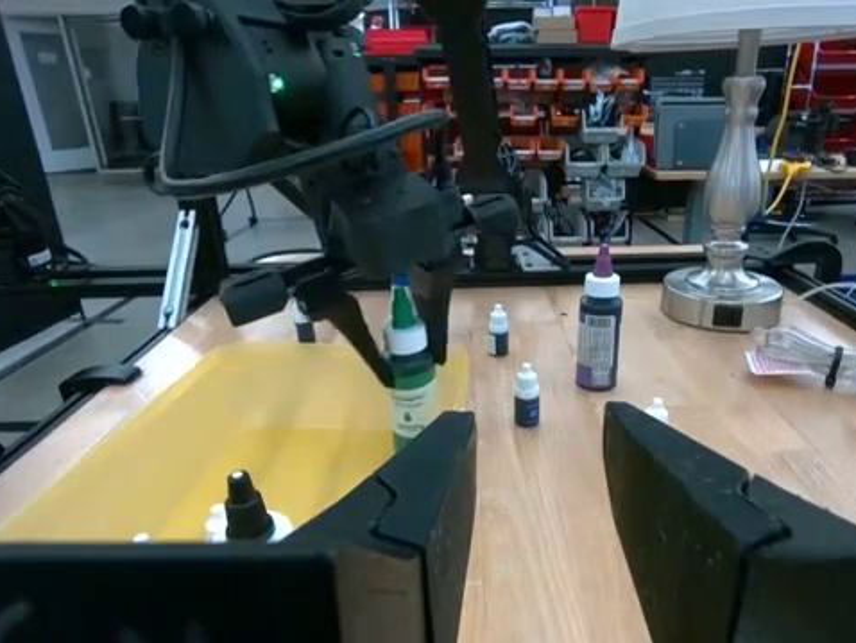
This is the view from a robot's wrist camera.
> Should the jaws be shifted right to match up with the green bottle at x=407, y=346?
No
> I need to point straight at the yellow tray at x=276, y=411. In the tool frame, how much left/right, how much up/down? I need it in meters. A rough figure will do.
It's 0.17 meters left and 0.16 meters down in the gripper's frame.
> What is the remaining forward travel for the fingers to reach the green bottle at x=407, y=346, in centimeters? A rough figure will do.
It's 24 centimeters.
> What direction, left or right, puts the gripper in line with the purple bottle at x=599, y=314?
The purple bottle at x=599, y=314? right.
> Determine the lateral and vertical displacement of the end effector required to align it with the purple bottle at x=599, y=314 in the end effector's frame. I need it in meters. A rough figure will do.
Move 0.08 meters right and 0.10 meters down.
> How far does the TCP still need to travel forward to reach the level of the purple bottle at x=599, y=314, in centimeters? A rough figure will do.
I'd say 34 centimeters.
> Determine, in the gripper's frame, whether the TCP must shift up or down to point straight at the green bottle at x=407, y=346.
Shift down.
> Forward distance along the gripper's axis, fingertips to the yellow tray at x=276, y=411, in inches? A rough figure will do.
Estimated 11 inches.
